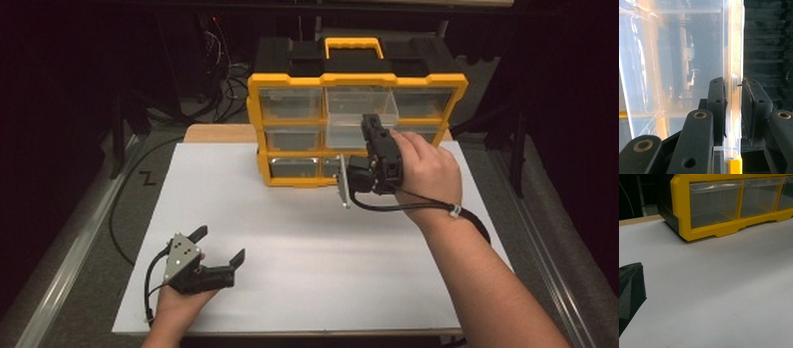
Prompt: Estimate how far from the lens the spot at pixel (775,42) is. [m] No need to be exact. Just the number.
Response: 2.0

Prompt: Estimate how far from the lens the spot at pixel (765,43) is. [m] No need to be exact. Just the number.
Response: 2.0

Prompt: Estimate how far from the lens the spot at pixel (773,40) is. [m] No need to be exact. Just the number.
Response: 2.0

